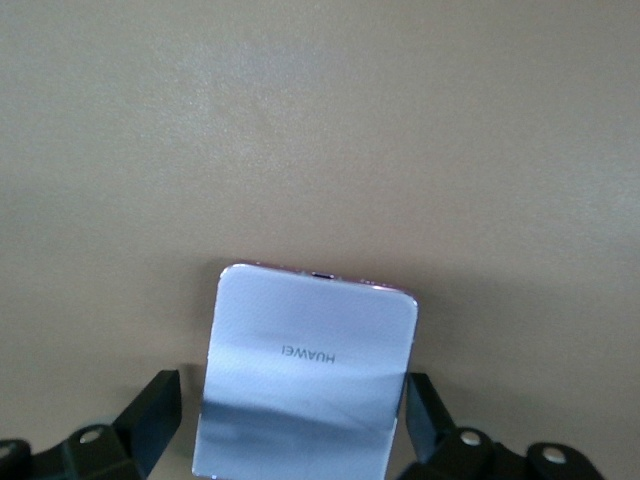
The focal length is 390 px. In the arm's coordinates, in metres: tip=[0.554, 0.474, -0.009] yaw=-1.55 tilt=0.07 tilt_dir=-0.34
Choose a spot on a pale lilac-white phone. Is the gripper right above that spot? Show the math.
Pale lilac-white phone: at (310, 349)
Spot straight below the gripper: (297, 382)
Gap right in the picture ~ 0.006 m
Gap up in the picture ~ 0.022 m
Picture right, in the arm's axes = (cos(yaw), sin(yaw)) = (cos(-1.55), sin(-1.55)) = (0.021, -1.000)
Picture up, in the arm's axes = (-sin(yaw), cos(yaw)) = (1.000, 0.021)
Move = gap right * picture right + gap up * picture up = 0.006 * (0.021, -1.000) + 0.022 * (1.000, 0.021) = (0.022, -0.006) m
New position = tip + move = (0.554, 0.474) + (0.022, -0.006) = (0.576, 0.468) m
Length of the move = sqrt(0.022**2 + (-0.006)**2) = 0.023 m
Lined up (within 0.02 m)? 0.023 >= 0.02, so no
